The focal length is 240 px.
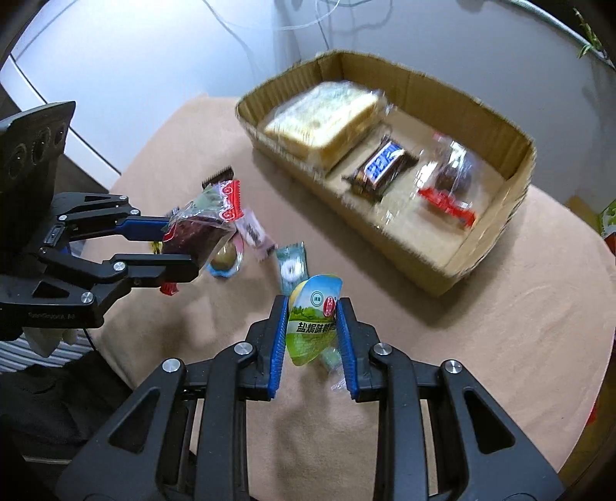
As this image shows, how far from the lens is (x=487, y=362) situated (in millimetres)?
129

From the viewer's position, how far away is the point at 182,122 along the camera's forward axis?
350 mm

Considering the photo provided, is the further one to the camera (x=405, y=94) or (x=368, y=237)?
(x=405, y=94)

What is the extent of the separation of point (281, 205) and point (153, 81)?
411mm

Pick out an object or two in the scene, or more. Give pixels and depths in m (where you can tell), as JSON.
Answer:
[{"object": "cardboard box", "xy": [478, 247]}, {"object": "green-labelled jelly cup", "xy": [314, 324], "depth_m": 0.111}, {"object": "desk", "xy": [501, 347], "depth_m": 0.130}, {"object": "red seal", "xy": [448, 204], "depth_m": 0.164}, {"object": "boxed chocolate bar", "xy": [383, 164], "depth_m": 0.187}, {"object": "wrapped bread slice pack", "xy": [327, 116], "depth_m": 0.204}]

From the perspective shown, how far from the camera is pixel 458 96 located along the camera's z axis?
0.534ft

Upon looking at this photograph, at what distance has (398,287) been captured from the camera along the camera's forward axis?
6.76 inches

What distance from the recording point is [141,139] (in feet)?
1.180

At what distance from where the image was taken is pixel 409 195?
0.192m

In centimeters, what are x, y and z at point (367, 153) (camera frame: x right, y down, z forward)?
(5.7, -9.0, 22.0)

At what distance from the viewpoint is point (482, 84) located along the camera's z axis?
0.354 meters

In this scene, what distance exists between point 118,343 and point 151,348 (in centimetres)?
7.2

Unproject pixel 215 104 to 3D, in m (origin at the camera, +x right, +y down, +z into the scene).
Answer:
(-0.165, -0.245, 0.343)

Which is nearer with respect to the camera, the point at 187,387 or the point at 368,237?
the point at 187,387

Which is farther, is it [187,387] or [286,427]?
[286,427]

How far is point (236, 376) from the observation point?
0.213 feet

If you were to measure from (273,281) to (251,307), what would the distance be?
0.029 metres

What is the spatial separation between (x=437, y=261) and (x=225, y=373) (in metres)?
0.163
